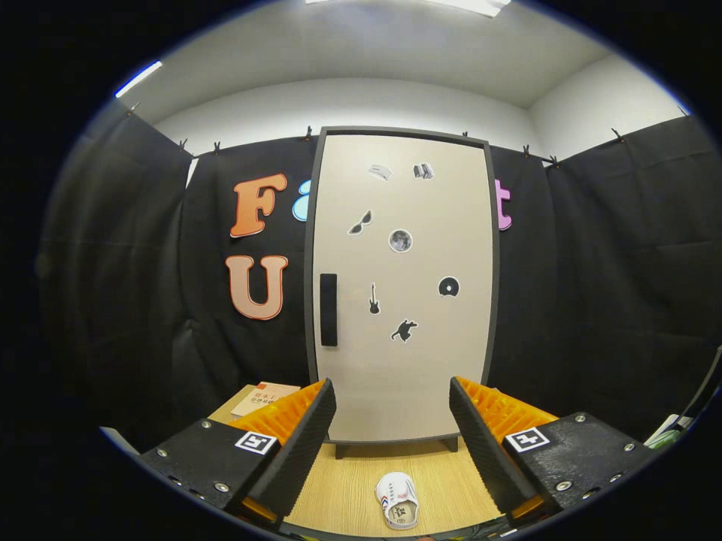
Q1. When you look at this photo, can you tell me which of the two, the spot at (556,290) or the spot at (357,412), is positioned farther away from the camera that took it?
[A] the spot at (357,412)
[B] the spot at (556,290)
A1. B

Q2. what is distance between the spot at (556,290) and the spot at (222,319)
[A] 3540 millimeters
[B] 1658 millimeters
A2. B

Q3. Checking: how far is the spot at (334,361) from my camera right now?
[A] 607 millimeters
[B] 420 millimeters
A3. B

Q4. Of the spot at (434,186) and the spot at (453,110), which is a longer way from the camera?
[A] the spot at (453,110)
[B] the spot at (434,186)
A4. A

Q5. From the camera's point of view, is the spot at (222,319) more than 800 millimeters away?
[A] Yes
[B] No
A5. A

